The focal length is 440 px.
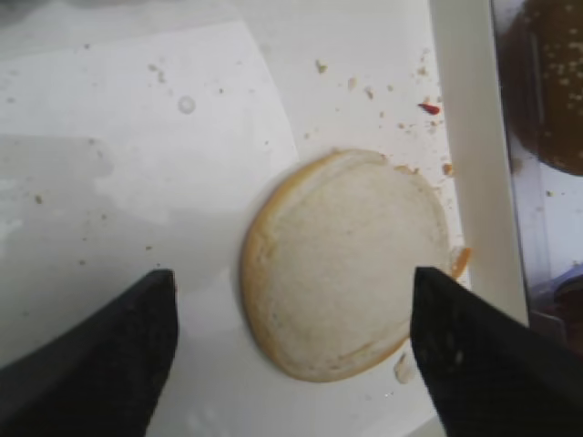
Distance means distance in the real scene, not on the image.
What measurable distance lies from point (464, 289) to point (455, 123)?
0.121m

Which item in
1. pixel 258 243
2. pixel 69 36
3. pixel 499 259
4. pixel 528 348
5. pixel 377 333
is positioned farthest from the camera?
pixel 499 259

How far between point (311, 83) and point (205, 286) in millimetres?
87

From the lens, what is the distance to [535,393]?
0.065m

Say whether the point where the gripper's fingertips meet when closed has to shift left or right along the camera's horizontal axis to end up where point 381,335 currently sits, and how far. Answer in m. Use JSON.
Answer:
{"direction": "right", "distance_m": 0.037}

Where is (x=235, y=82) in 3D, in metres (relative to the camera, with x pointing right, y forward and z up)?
(-0.021, 0.161, 0.041)

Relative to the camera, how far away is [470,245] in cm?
21.8

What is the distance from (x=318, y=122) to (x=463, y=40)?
2.93 inches

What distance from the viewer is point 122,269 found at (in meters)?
0.149

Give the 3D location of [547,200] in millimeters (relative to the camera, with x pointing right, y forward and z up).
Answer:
(141, 250, -2)

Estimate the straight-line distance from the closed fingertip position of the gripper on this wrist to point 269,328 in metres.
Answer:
0.054

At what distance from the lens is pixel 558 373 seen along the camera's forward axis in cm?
6.8

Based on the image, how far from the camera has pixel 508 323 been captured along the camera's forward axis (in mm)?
87

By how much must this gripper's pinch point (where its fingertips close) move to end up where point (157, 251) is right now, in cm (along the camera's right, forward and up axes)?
(-4.8, 3.3, 0.9)

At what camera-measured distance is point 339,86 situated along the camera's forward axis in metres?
0.180

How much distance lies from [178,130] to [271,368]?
99mm

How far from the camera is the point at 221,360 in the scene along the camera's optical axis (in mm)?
168

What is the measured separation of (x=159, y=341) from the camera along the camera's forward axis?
0.107 metres

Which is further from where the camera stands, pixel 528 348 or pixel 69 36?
pixel 69 36

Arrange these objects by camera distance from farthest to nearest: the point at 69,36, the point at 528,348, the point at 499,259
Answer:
the point at 499,259, the point at 69,36, the point at 528,348

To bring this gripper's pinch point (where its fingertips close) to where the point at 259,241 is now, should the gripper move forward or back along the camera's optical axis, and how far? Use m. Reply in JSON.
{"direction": "forward", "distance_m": 0.046}

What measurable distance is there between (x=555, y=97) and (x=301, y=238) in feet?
0.389

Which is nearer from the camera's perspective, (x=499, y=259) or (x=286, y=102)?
(x=286, y=102)

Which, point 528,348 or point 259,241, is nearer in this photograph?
point 528,348

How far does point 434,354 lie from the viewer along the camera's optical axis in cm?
10.5

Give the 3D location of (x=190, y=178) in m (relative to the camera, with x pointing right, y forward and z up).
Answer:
(-0.036, 0.157, 0.007)

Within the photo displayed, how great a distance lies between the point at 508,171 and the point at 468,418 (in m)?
0.134
